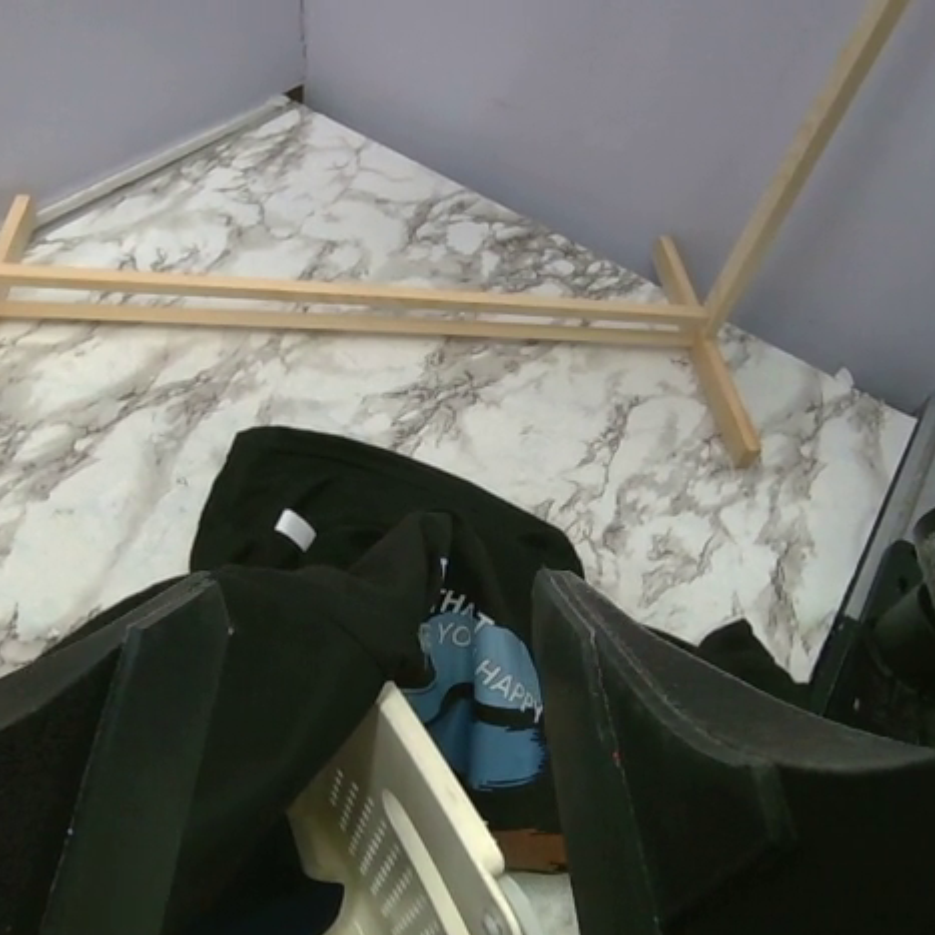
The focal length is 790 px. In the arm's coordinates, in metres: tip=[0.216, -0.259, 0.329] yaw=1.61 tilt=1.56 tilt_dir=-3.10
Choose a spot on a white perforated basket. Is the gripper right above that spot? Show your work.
White perforated basket: pixel (389, 825)
Going straight down, the gripper lands at: (331, 906)
Gap right in the picture ≈ 0.018 m
Gap up in the picture ≈ 0.012 m
Picture right, in the arm's axes = (cos(yaw), sin(yaw)) = (cos(1.61), sin(1.61)) = (-0.039, 0.999)
Picture up, in the arm's axes = (-sin(yaw), cos(yaw)) = (-0.999, -0.039)
Move = gap right × picture right + gap up × picture up = 0.018 × (-0.039, 0.999) + 0.012 × (-0.999, -0.039) = (-0.013, 0.018) m
Target = tip + move = (0.216, -0.259) + (-0.013, 0.018) = (0.203, -0.241) m
Length of the move = √((-0.013)² + 0.018²) = 0.022 m
Lined up (within 0.02 m)? 0.022 ≥ 0.02, so no
